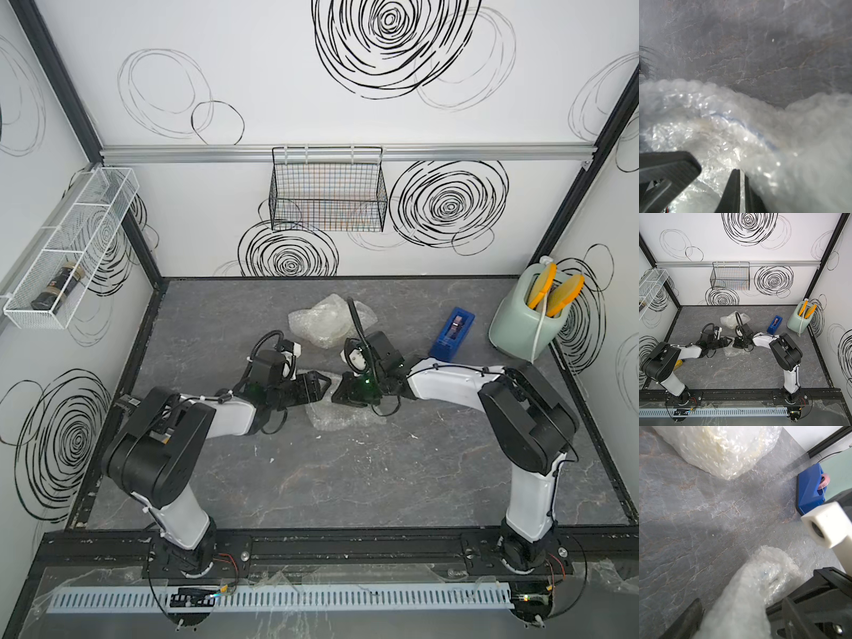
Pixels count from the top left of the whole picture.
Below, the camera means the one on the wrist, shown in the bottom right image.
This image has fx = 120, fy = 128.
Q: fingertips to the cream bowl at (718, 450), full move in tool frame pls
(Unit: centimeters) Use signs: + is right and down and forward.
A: [-1.8, -10.0, 4.8]
